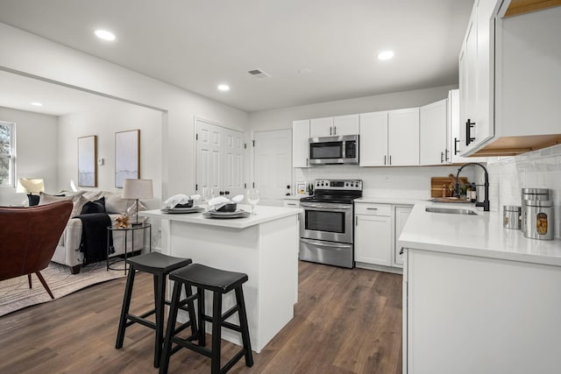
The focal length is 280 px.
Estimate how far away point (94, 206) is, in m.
3.94
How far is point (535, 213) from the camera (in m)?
1.30
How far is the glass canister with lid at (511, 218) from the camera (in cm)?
151.1
